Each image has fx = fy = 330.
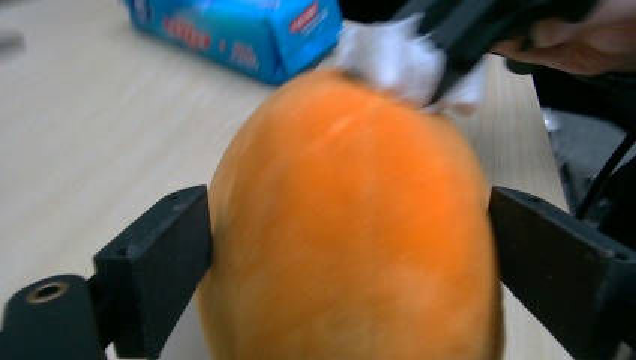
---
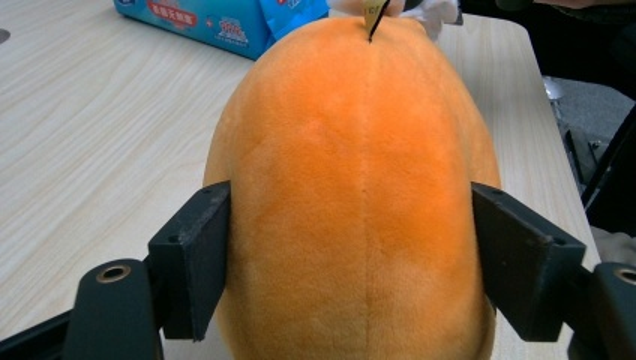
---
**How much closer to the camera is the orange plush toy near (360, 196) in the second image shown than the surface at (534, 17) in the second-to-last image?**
4.9 cm.

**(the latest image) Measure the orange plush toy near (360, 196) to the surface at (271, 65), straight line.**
4.4 cm.

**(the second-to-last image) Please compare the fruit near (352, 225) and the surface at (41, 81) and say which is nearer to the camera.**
The fruit near (352, 225).

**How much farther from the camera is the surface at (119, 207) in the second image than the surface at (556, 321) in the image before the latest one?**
11.5 cm.

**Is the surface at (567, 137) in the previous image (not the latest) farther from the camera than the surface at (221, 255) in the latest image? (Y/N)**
Y.

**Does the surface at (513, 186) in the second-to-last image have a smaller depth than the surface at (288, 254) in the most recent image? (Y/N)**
N.

